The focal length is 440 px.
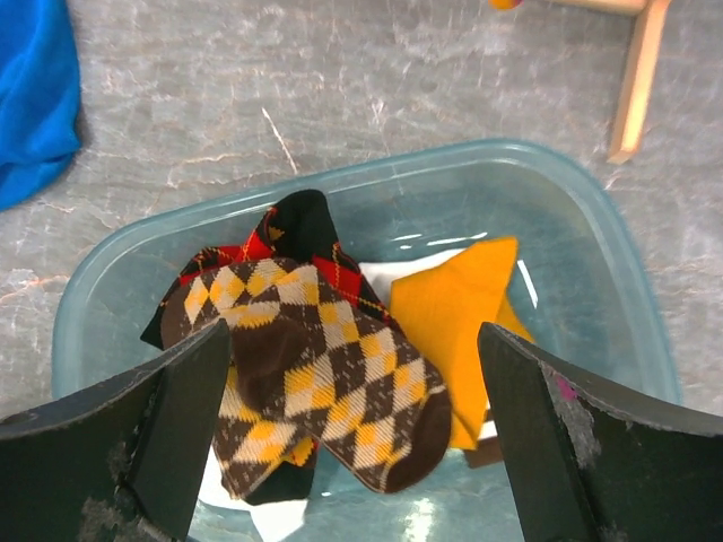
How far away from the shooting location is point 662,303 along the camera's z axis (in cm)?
32.9

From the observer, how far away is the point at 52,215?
37.9 centimetres

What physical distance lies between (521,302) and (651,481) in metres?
0.283

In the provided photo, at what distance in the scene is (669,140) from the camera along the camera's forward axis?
34.9 cm

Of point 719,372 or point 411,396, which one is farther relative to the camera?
point 719,372

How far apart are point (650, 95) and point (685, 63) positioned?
1.59 inches

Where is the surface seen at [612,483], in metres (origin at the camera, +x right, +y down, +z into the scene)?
(0.042, 0.035, 0.072)

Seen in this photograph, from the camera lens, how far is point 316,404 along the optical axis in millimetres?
210

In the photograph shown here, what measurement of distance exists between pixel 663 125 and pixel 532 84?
0.109 m

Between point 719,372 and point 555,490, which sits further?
point 719,372

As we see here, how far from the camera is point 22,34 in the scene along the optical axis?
1.300 feet

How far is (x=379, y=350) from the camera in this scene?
0.830 feet

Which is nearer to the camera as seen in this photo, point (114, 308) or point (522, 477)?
point (522, 477)

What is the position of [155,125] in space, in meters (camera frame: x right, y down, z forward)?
(-0.180, -0.129, 0.386)

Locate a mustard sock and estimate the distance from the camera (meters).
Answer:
(452,304), 0.304 meters

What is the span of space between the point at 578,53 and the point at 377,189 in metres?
0.230

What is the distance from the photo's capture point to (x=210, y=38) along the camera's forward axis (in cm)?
39.6

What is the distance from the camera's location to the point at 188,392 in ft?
0.371
